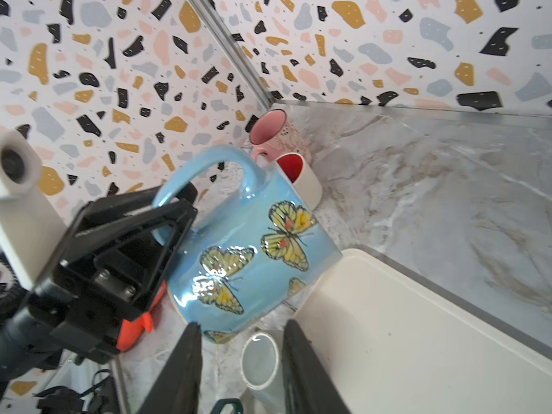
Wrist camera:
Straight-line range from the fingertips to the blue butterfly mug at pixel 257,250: 8 cm.
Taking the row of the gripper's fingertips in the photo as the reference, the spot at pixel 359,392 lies below it.
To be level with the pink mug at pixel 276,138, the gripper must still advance 42 cm.
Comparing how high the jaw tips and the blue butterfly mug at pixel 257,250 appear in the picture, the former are lower.
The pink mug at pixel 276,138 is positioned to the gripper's right.
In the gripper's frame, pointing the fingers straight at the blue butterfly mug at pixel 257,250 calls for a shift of 1 cm to the right and 3 cm down.
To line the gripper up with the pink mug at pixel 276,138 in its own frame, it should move 6 cm to the right and 8 cm down.
